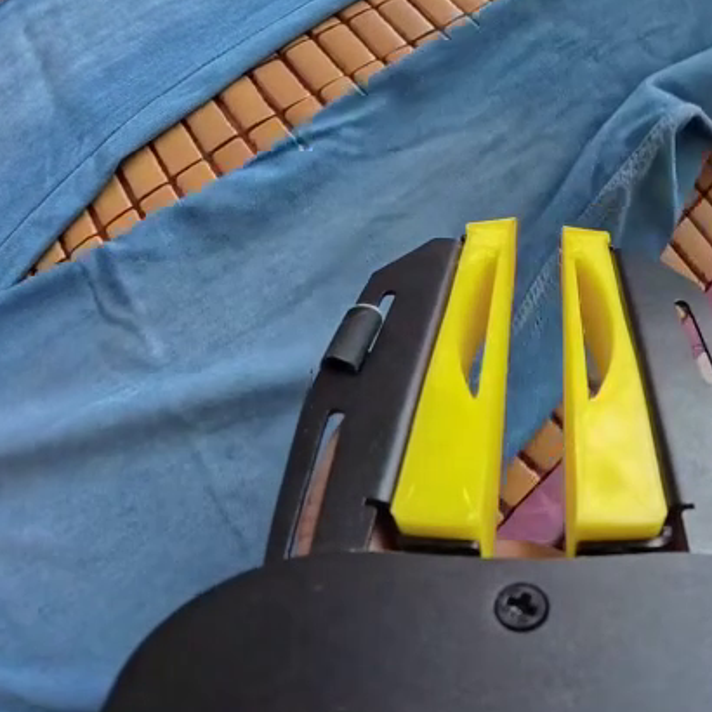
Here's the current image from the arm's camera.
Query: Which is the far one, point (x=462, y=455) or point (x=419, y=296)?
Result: point (x=419, y=296)
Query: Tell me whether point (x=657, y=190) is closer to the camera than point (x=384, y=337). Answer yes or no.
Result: no
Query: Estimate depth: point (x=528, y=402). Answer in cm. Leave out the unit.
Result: 19.9
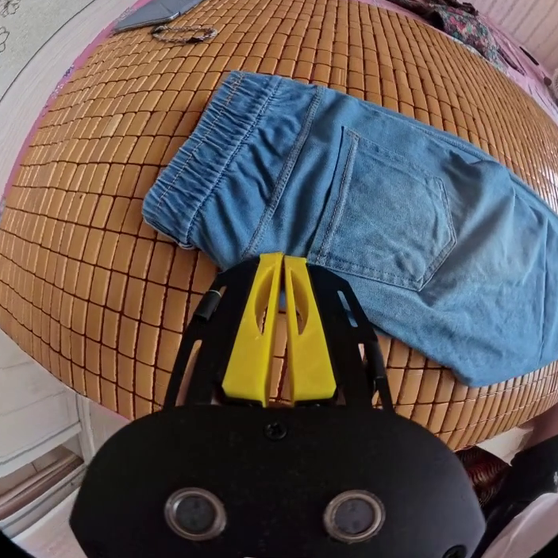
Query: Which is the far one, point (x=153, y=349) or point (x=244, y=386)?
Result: point (x=153, y=349)
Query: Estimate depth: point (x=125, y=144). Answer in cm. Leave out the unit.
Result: 18.6
